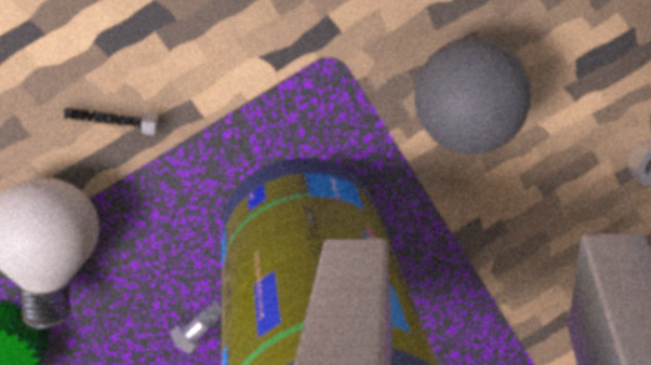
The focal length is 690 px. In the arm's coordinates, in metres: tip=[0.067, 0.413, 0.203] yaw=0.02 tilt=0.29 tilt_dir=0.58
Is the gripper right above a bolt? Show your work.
Bolt: pixel (115, 118)
Where the gripper would land: (328, 16)
Offset right in the picture: about -0.085 m
Offset up in the picture: about -0.031 m
Picture right, in the arm's axes = (cos(yaw), sin(yaw)) = (cos(0.02), sin(0.02)) = (1.000, 0.020)
Picture up, in the arm's axes = (-sin(yaw), cos(yaw)) = (-0.020, 1.000)
Move = offset right * picture right + offset up * picture up = -0.085 * (1.000, 0.020) + (-0.031) * (-0.020, 1.000) = (-0.084, -0.033) m
Goal = tip + move = (0.067, 0.413) + (-0.084, -0.033) = (-0.017, 0.380) m
Distance to move = sqrt((-0.084)^2 + (-0.033)^2) = 0.090 m
Lined up (within 0.02 m)? 0.090 >= 0.02, so no
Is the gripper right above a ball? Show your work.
Ball: pixel (473, 95)
Where the gripper would land: (328, 16)
Offset right in the picture: about 0.046 m
Offset up in the picture: about -0.022 m
Picture right, in the arm's axes = (cos(yaw), sin(yaw)) = (cos(0.02), sin(0.02)) = (1.000, 0.020)
Picture up, in the arm's axes = (-sin(yaw), cos(yaw)) = (-0.020, 1.000)
Move = offset right * picture right + offset up * picture up = 0.046 * (1.000, 0.020) + (-0.022) * (-0.020, 1.000) = (0.046, -0.021) m
Goal = tip + move = (0.067, 0.413) + (0.046, -0.021) = (0.113, 0.392) m
Distance to move = sqrt(0.046^2 + (-0.021)^2) = 0.051 m
Lined up (within 0.02 m)? 0.051 >= 0.02, so no
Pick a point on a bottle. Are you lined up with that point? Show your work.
Bottle: pixel (266, 340)
Where the gripper would land: (328, 16)
Offset right in the picture: about -0.037 m
Offset up in the picture: about -0.064 m
Picture right, in the arm's axes = (cos(yaw), sin(yaw)) = (cos(0.02), sin(0.02)) = (1.000, 0.020)
Picture up, in the arm's axes = (-sin(yaw), cos(yaw)) = (-0.020, 1.000)
Move = offset right * picture right + offset up * picture up = -0.037 * (1.000, 0.020) + (-0.064) * (-0.020, 1.000) = (-0.036, -0.065) m
Goal = tip + move = (0.067, 0.413) + (-0.036, -0.065) = (0.031, 0.348) m
Distance to move = sqrt((-0.036)^2 + (-0.065)^2) = 0.074 m
Lined up (within 0.02 m)? 0.074 >= 0.02, so no
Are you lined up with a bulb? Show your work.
Bulb: pixel (40, 244)
Where the gripper would land: (328, 16)
Offset right in the picture: about -0.111 m
Offset up in the picture: about -0.062 m
Picture right, in the arm's axes = (cos(yaw), sin(yaw)) = (cos(0.02), sin(0.02)) = (1.000, 0.020)
Picture up, in the arm's axes = (-sin(yaw), cos(yaw)) = (-0.020, 1.000)
Move = offset right * picture right + offset up * picture up = -0.111 * (1.000, 0.020) + (-0.062) * (-0.020, 1.000) = (-0.110, -0.064) m
Goal = tip + move = (0.067, 0.413) + (-0.110, -0.064) = (-0.043, 0.349) m
Distance to move = sqrt((-0.110)^2 + (-0.064)^2) = 0.127 m
Lined up (within 0.02 m)? 0.127 >= 0.02, so no
